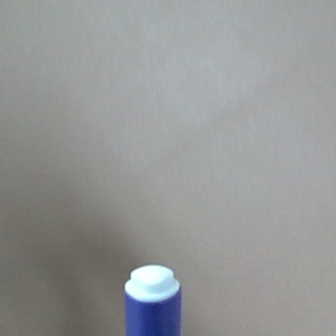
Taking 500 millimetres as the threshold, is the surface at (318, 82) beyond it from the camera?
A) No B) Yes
A
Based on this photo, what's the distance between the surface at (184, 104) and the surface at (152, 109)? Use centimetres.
2.1 centimetres
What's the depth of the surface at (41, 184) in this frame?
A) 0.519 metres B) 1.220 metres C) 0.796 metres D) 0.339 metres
D
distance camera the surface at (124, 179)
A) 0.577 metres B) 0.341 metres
B
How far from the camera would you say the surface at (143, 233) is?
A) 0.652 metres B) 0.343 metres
B
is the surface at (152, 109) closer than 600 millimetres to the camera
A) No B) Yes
B
